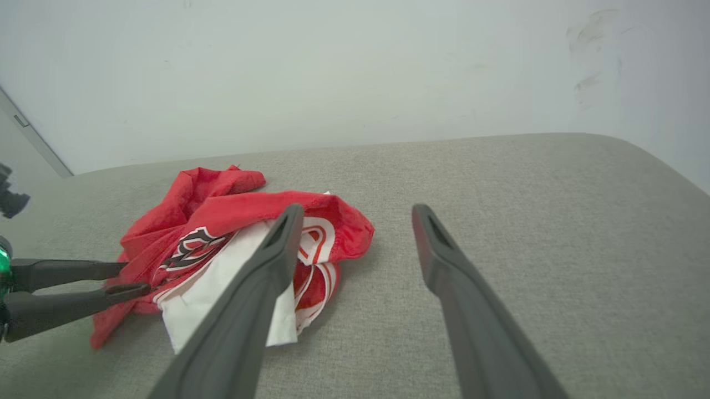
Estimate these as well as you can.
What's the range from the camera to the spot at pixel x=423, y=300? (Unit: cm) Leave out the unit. 20.3
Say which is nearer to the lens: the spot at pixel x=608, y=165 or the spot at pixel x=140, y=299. spot at pixel x=140, y=299
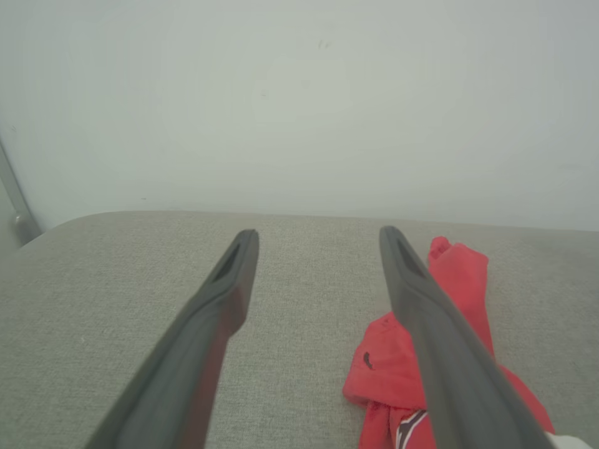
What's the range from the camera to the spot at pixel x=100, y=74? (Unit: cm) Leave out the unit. 58.5
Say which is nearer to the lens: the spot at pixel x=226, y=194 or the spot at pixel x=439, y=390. spot at pixel x=439, y=390
